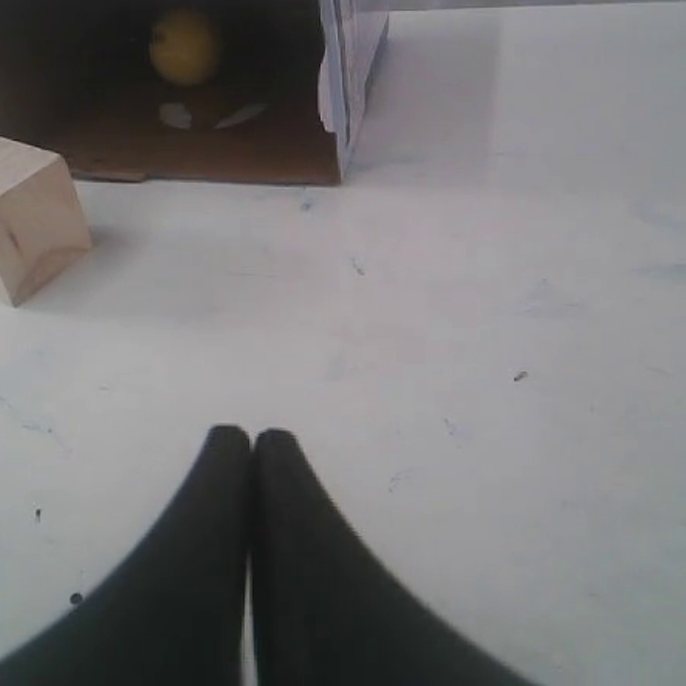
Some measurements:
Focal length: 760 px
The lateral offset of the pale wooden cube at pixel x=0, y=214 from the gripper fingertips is 0.123 m left.
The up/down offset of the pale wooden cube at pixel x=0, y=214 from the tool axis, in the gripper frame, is 0.031 m down.
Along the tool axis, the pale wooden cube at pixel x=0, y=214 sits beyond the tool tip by 0.275 m.
